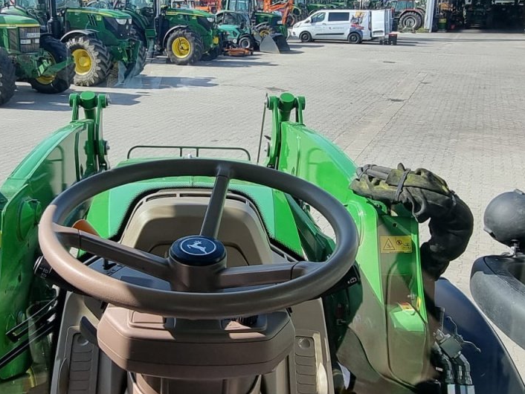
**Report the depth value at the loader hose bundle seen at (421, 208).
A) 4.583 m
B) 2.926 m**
B) 2.926 m

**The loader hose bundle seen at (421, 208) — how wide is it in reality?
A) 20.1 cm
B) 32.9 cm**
A) 20.1 cm

